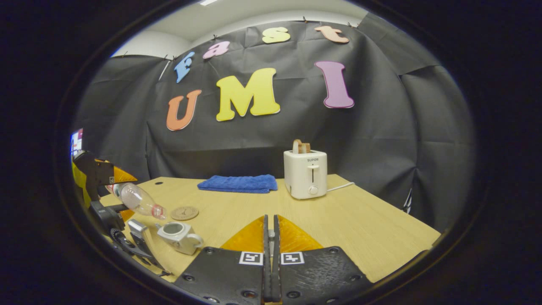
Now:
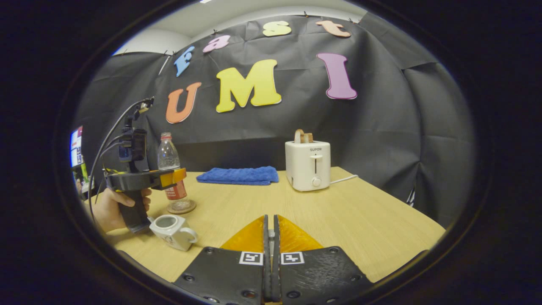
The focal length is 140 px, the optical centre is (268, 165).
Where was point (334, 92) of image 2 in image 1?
[332, 101]
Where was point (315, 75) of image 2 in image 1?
[313, 84]
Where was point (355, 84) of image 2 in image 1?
[353, 92]
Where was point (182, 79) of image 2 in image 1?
[182, 86]
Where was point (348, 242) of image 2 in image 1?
[343, 246]
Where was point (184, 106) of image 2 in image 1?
[185, 113]
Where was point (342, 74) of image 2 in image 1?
[340, 82]
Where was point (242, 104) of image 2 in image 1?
[242, 113]
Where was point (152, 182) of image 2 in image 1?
moved
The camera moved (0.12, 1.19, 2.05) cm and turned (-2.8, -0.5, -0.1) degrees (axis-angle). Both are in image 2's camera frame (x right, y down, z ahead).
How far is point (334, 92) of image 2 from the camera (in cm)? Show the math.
Same point in image 1: (332, 101)
Lens distortion: too large to triangulate
Depth ≈ 51.8 cm
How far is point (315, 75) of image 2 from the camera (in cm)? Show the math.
Same point in image 1: (313, 84)
Lens distortion: too large to triangulate
Depth ≈ 52.2 cm
